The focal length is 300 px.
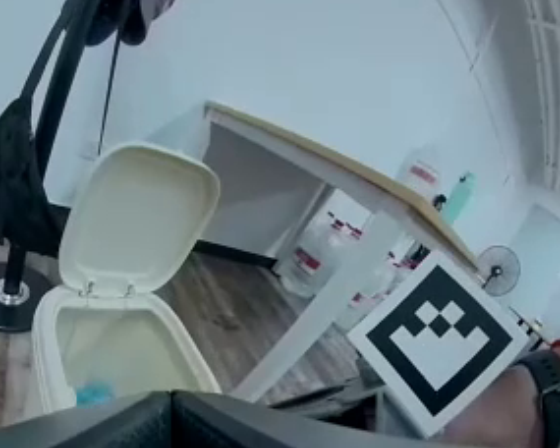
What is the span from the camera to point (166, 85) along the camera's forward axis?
118.1 centimetres

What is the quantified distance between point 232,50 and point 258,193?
0.798 meters

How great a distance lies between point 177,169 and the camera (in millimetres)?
361

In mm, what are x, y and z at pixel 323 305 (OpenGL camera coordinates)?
(108, -193, -732)

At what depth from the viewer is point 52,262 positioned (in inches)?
35.88

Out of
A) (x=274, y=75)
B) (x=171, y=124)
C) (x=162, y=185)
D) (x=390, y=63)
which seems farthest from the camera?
(x=390, y=63)

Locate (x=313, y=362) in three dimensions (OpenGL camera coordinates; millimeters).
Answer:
(194, -676, -1452)

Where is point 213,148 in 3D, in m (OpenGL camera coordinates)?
(-0.317, 0.383, -1.461)

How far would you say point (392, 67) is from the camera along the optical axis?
1942 millimetres

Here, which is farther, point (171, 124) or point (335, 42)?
point (335, 42)

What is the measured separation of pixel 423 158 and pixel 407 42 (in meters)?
0.903

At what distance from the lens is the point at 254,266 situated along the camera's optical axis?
2.069 m

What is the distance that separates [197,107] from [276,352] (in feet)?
3.611

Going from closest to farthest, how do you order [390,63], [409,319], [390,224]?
[409,319] → [390,224] → [390,63]

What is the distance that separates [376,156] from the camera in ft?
7.403

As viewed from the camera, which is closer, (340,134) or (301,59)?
(301,59)

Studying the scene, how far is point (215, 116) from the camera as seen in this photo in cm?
127.3

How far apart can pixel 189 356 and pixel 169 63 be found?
120.8cm

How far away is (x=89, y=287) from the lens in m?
0.358

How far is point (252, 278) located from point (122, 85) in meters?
1.316

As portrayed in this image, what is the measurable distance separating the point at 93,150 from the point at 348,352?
1.772 m

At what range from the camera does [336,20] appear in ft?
5.037

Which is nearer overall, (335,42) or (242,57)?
(242,57)
